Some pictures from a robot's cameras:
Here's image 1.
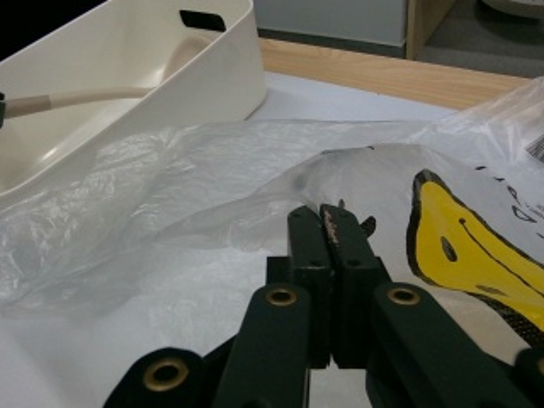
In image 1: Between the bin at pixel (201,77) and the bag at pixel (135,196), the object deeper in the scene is the bin.
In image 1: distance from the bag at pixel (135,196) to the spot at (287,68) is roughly 28.2 centimetres
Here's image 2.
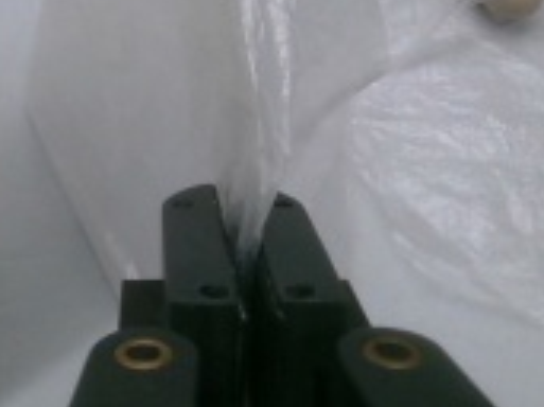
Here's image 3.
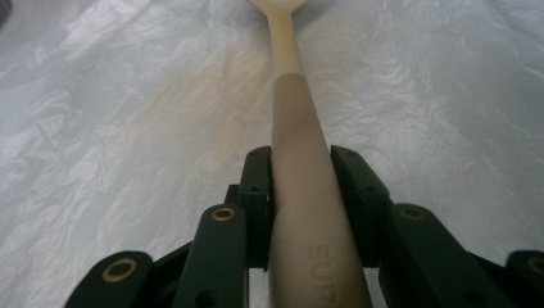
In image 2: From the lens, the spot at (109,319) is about 12.8 centimetres away.
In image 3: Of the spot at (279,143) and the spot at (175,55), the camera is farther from the spot at (175,55).
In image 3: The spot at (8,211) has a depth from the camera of 14.6 centimetres.
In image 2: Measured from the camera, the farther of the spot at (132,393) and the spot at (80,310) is the spot at (80,310).
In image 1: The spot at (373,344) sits 7.1 centimetres from the camera.
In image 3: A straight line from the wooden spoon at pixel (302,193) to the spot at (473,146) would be 11.3 centimetres long.
